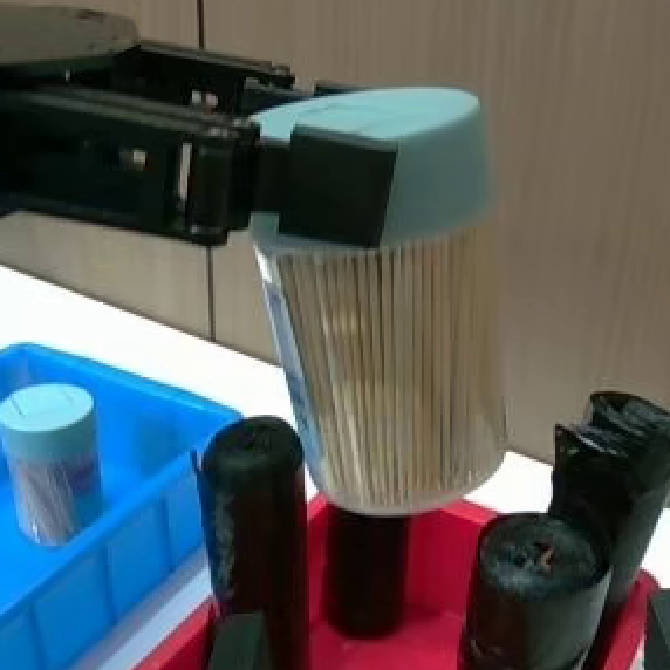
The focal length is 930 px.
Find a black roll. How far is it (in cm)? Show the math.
Position in the image: (249, 479)
Opposite edges: (214, 594), (306, 590)
Span in the image = √((306 − 214)² + (594 − 590)²) = 92 px
True span ≈ 3.6 cm
Depth = focal length × true span / span in the image = 930 × 3.6 / 92 = 36.4 cm
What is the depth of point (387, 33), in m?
0.59
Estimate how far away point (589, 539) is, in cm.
32.0
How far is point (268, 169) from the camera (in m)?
0.15
